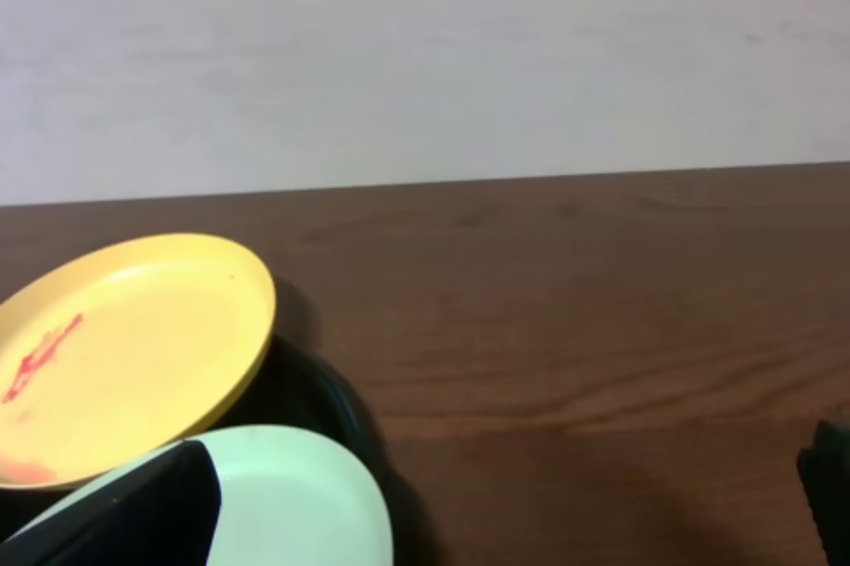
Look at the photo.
### Would you need to slide right to line up with the yellow plate at x=113, y=356? (yes/no)
No

### Current distance from fingertips to the pale mint plate at x=301, y=537? Roughly is fine.
Approximately 0.20m

### fingertips to the yellow plate at x=113, y=356, forward component along the gripper's axis only? Roughly is fine.
Approximately 0.23m

